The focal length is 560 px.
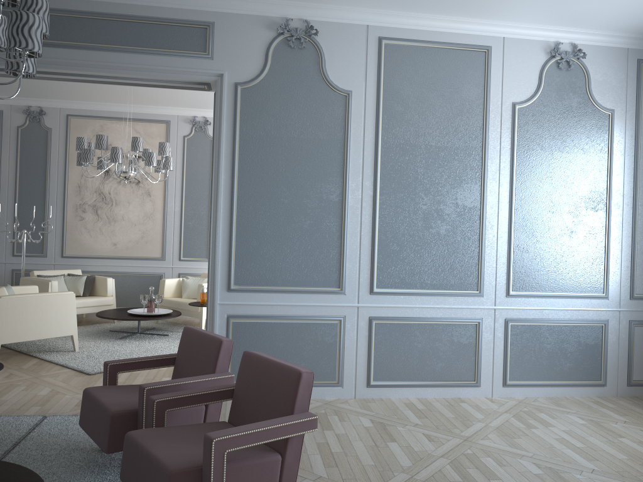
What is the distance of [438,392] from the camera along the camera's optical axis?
4.04 m

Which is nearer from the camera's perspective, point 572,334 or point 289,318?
point 289,318

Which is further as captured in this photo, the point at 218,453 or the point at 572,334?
the point at 572,334

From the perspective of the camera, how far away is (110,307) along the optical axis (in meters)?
6.58

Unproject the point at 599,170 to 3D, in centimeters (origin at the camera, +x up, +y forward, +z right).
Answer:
(46, 422, 210)

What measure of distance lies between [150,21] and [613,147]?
11.4ft

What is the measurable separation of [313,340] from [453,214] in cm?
136

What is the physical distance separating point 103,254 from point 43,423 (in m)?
4.26

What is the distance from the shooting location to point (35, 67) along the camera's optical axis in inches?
92.7

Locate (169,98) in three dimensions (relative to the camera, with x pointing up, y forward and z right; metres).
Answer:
(1.61, 6.78, -1.85)

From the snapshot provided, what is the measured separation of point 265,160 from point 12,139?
4789 millimetres

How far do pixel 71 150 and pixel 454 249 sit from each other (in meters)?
5.33

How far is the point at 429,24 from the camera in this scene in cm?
402

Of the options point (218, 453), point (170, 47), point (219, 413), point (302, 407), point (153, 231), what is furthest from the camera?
point (153, 231)

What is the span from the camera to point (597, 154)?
4213mm

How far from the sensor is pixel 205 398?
239cm

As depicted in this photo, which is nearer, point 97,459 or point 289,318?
point 97,459

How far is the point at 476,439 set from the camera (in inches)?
127

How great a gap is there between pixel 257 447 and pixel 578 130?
3.40 meters

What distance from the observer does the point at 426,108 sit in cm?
403

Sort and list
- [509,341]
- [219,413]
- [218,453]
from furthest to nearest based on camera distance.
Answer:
[509,341] → [219,413] → [218,453]

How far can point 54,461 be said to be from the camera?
8.87 feet

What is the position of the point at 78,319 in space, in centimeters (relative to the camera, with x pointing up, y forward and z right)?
(-109, 687, -299)
